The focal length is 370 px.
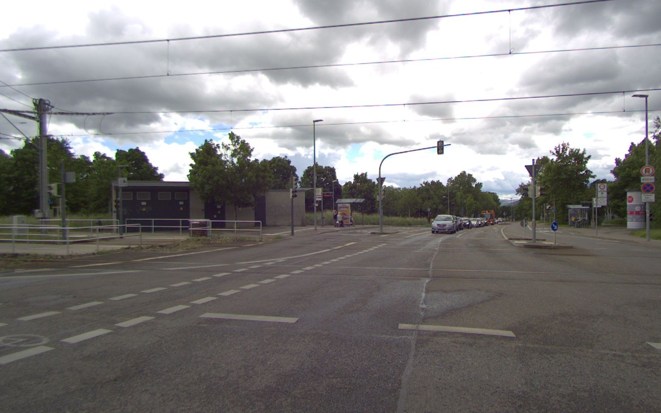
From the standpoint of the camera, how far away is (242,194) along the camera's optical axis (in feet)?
93.4

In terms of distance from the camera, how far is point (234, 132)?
28943 millimetres

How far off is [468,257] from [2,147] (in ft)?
197

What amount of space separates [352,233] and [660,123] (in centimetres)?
3134

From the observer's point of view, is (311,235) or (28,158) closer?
(311,235)

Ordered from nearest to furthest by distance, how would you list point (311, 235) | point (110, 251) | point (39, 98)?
point (110, 251)
point (311, 235)
point (39, 98)

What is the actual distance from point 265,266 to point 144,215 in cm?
1704

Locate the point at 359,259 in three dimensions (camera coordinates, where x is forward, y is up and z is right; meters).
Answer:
(11.69, -1.63, 0.94)

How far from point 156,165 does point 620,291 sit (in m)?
49.1

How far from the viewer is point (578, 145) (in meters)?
49.2

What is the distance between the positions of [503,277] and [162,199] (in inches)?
1107

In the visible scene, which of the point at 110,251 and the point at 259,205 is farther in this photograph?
the point at 259,205

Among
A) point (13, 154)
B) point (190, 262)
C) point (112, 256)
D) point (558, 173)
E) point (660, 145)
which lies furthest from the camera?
point (558, 173)

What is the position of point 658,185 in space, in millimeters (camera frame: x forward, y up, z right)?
(33172, 1872, 30329)

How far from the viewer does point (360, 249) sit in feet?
48.7

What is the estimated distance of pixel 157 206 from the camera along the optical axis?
98.7ft

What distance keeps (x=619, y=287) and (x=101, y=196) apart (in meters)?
42.5

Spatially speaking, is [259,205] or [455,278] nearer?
[455,278]

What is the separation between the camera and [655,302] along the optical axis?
6.25m

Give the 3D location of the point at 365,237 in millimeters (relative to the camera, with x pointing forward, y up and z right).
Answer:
(19683, -1622, 1901)

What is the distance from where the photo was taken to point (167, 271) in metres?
9.53

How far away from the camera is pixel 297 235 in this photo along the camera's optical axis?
20.9 m

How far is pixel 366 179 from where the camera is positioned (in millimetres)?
67035
